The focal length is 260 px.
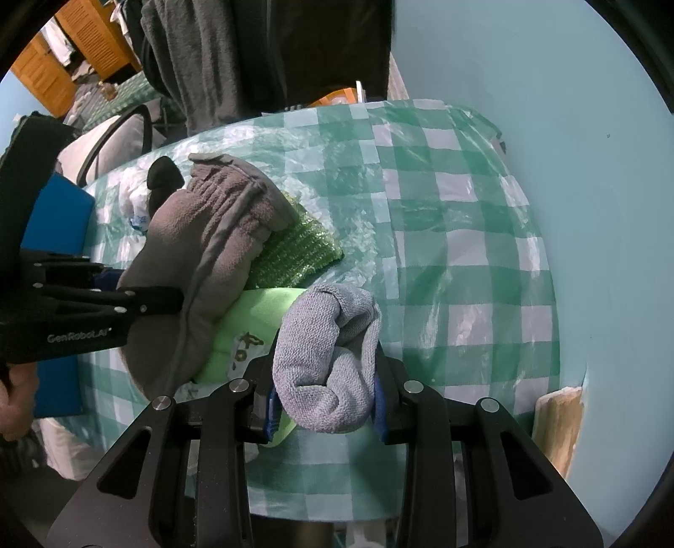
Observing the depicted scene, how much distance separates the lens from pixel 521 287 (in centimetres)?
16.6

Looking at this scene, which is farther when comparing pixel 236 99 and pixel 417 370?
pixel 236 99

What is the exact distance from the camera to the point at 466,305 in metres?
0.170

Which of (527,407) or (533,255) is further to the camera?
(533,255)

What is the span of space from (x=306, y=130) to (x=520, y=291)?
0.243 m

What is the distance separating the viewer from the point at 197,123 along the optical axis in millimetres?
514

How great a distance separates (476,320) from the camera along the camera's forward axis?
166mm

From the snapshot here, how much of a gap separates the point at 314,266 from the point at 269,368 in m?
0.110

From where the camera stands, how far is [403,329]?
0.173 metres

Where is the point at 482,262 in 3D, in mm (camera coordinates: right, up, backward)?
(122, 8, -176)

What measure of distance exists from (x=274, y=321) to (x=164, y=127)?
1561 millimetres

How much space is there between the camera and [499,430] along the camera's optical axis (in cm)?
5.1

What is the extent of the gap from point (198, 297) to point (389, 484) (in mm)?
193

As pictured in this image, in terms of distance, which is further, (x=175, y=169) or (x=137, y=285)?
(x=175, y=169)

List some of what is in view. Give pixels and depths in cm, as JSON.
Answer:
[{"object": "rolled grey knit sock", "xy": [329, 350], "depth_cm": 8.4}, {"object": "green textured cloth", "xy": [295, 249], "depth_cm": 19.0}]

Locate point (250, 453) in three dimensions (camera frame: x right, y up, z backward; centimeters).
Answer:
(-5.9, -14.1, -16.2)

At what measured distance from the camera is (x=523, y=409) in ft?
0.462

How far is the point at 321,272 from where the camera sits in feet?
0.625
